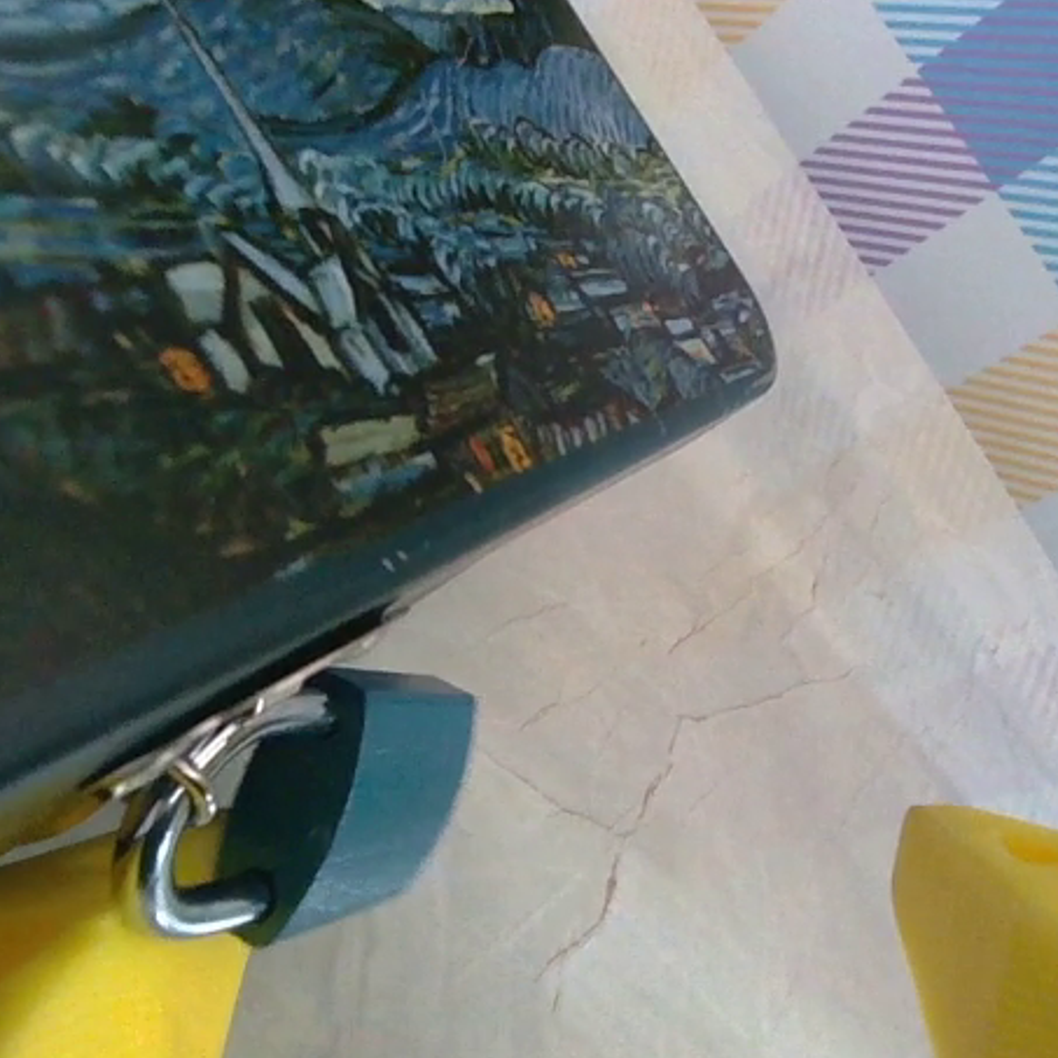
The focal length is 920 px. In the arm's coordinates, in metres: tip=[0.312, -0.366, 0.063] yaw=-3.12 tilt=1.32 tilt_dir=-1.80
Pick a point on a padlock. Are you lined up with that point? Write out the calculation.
Padlock: at (342, 799)
Spot straight below the gripper: (328, 959)
Gap right in the picture ≈ -0.025 m
Gap up in the picture ≈ -0.001 m
Picture right, in the arm's axes = (cos(yaw), sin(yaw)) = (cos(-3.12), sin(-3.12)) = (-1.000, -0.022)
Picture up, in the arm's axes = (-sin(yaw), cos(yaw)) = (0.022, -1.000)
Move = gap right · picture right + gap up · picture up = -0.025 · (-1.000, -0.022) + (-0.001) · (0.022, -1.000) = (0.025, 0.002) m
Goal = tip + move = (0.312, -0.366) + (0.025, 0.002) = (0.337, -0.364) m
Length of the move = √(0.025² + 0.002²) = 0.025 m
Lined up (within 0.02 m)? 0.025 ≥ 0.02, so no
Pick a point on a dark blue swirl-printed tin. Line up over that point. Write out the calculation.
Dark blue swirl-printed tin: at (185, 253)
Spot straight below the gripper: (328, 959)
Gap right in the picture ≈ -0.060 m
Gap up in the picture ≈ 0.018 m
Picture right, in the arm's axes = (cos(yaw), sin(yaw)) = (cos(-3.12), sin(-3.12)) = (-1.000, -0.022)
Picture up, in the arm's axes = (-sin(yaw), cos(yaw)) = (0.022, -1.000)
Move = gap right · picture right + gap up · picture up = -0.060 · (-1.000, -0.022) + 0.018 · (0.022, -1.000) = (0.060, -0.017) m
Goal = tip + move = (0.312, -0.366) + (0.060, -0.017) = (0.372, -0.383) m
Length of the move = √(0.060² + (-0.017)²) = 0.062 m
Lined up before moving (within 0.02 m)? 0.062 ≥ 0.02, so no
